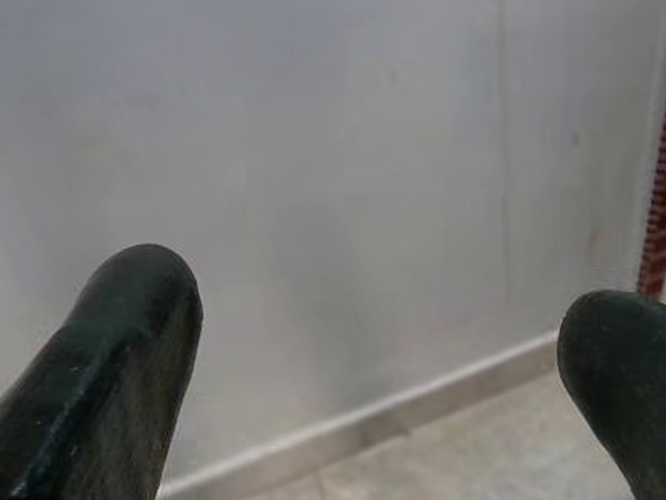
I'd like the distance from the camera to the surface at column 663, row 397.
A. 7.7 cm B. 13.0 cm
A
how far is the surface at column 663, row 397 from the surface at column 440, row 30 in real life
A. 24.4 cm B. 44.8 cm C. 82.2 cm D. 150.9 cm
C
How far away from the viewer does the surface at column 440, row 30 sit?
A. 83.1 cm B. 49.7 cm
A
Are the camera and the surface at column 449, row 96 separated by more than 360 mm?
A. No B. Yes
B
